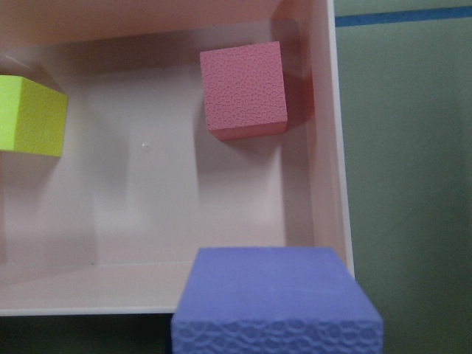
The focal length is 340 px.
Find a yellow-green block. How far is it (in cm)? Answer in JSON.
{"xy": [33, 108], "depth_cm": 29.4}
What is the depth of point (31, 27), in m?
0.312
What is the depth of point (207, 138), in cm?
32.0
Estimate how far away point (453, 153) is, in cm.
29.9
